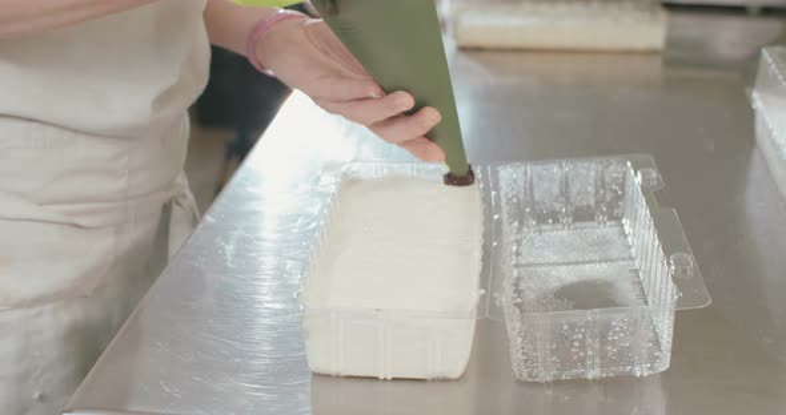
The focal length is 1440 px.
length estimate for the plastic container at (x=544, y=276) ... 261 mm.
camera range to the pink wristband ... 1098 mm.
width (the white cake block at (x=394, y=279)) ... 106 mm.
